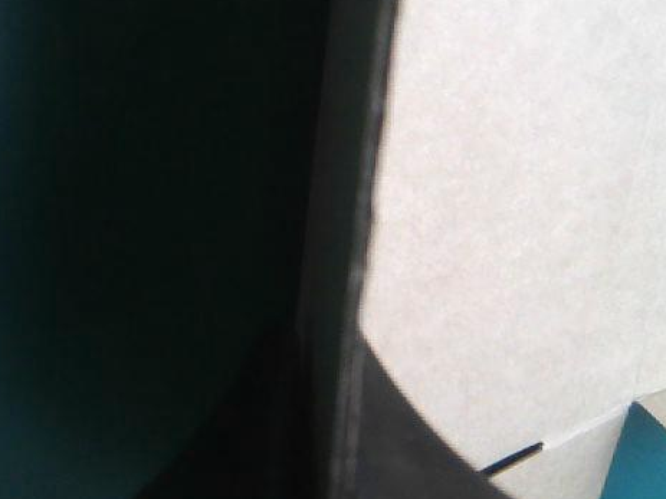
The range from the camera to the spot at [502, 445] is 10 inches.
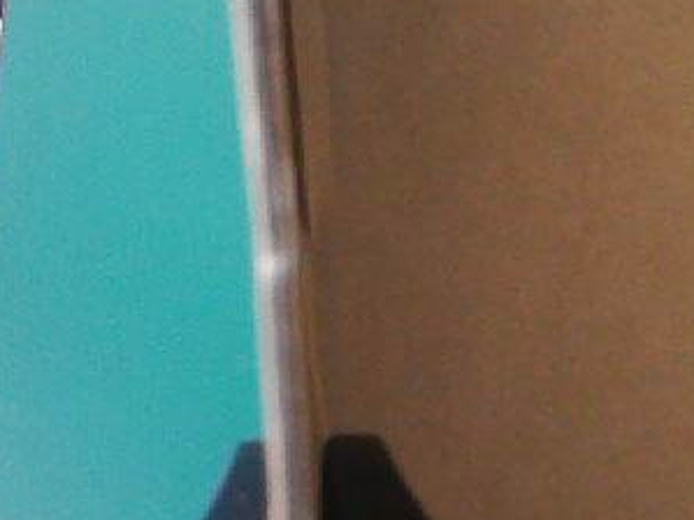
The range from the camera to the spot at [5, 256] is 23 inches.
